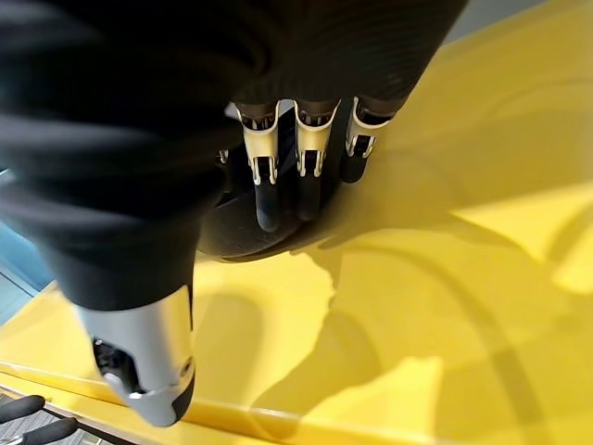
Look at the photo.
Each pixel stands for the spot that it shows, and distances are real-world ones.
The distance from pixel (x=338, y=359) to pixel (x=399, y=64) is 4 in.
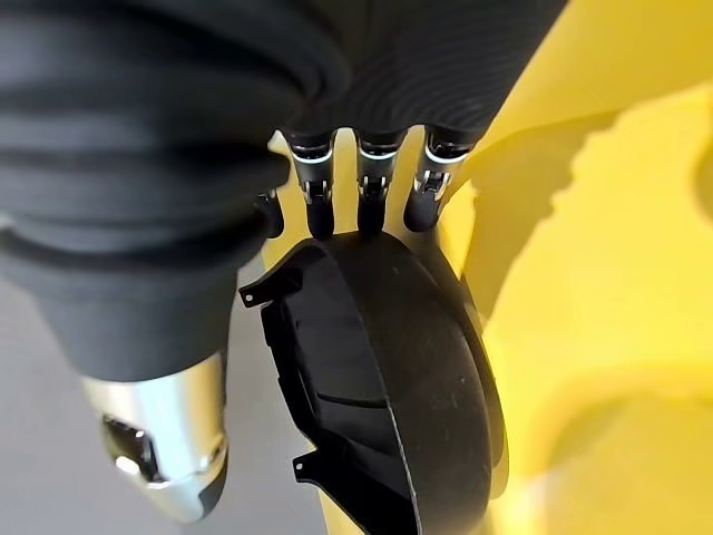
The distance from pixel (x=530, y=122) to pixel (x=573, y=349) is 3 in.
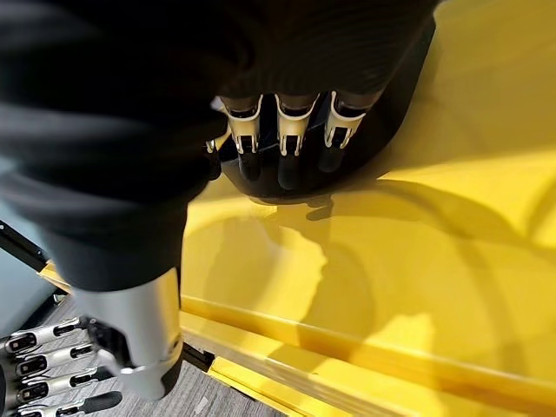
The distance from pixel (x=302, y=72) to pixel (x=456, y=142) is 5 in.
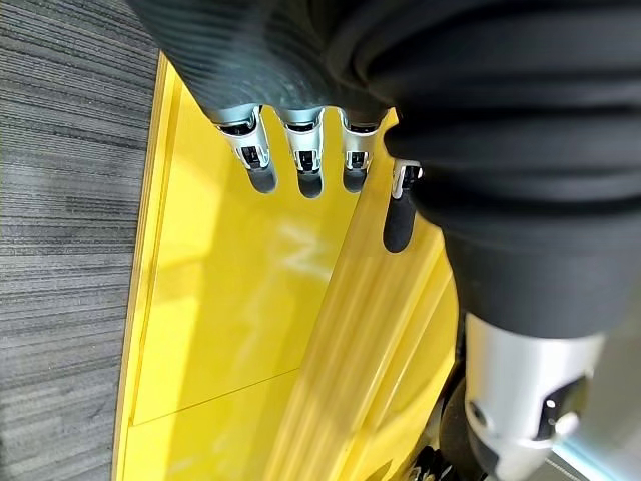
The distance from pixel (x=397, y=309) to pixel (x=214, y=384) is 21 in.
